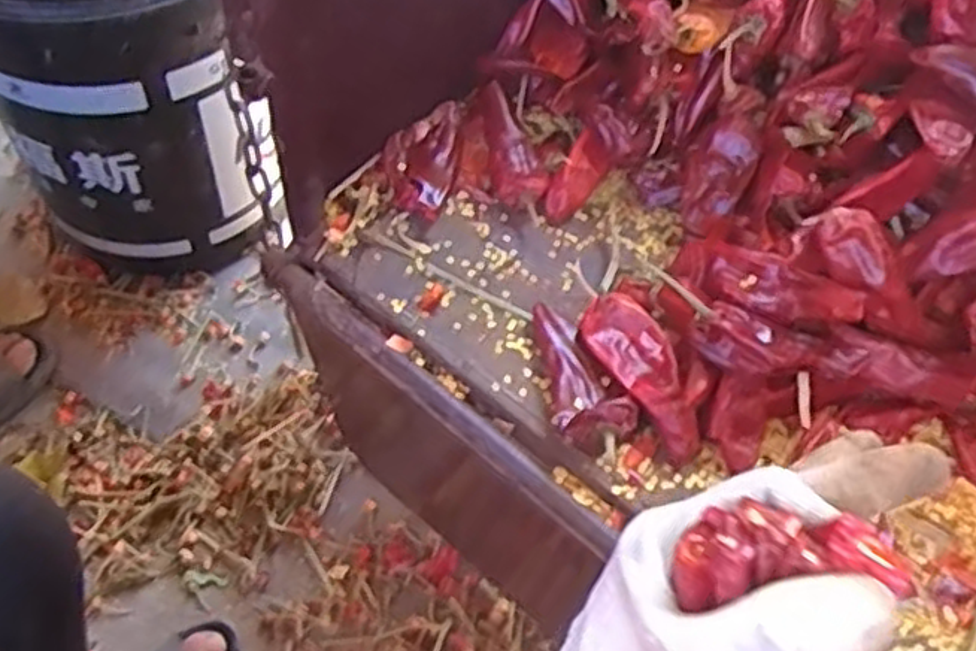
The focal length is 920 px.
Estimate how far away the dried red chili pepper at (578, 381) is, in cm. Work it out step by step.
Opposite edges: (532, 311), (630, 436)
True span: about 7.2 cm
Span in the image = sqrt((630 - 532)^2 + (436 - 311)^2) = 159 px
Depth = focal length * true span / span in the image = 920 * 7.2 / 159 = 41.7 cm
